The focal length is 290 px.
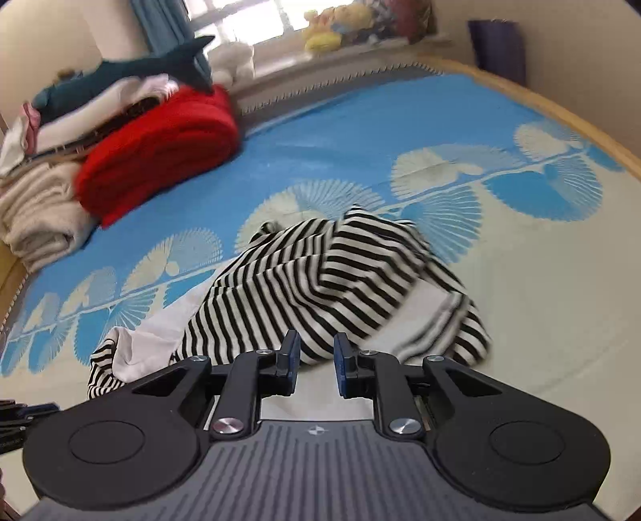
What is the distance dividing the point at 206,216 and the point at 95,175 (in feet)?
1.565

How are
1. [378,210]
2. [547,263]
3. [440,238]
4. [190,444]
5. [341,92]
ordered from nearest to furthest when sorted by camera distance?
[190,444] → [547,263] → [440,238] → [378,210] → [341,92]

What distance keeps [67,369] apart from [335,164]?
0.753 meters

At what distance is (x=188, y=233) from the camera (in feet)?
2.079

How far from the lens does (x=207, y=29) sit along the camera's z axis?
58.39 inches

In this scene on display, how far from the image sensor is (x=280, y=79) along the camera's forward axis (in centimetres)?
112.5

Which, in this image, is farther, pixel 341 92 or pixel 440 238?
pixel 341 92

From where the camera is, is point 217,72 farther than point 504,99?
Yes

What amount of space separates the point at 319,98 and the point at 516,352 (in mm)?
1084

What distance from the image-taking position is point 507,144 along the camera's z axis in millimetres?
515

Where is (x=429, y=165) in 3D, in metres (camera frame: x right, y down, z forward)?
(0.219, -0.199, 0.535)

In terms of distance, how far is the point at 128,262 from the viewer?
647mm

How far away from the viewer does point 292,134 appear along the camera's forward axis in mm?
836

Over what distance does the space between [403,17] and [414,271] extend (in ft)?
4.328

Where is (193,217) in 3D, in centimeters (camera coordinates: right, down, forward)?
(-29.5, -12.3, 67.9)

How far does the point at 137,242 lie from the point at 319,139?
56.1cm

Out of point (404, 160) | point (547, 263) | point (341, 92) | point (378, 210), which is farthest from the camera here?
point (341, 92)

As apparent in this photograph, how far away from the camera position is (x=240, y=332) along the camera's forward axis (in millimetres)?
336

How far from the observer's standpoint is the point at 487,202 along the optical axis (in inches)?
16.74

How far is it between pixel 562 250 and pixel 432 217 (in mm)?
212

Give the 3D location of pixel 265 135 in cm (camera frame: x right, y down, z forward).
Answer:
(-16.5, -43.0, 90.6)

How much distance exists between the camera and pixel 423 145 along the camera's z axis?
1.941 feet

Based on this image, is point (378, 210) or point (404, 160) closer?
point (378, 210)
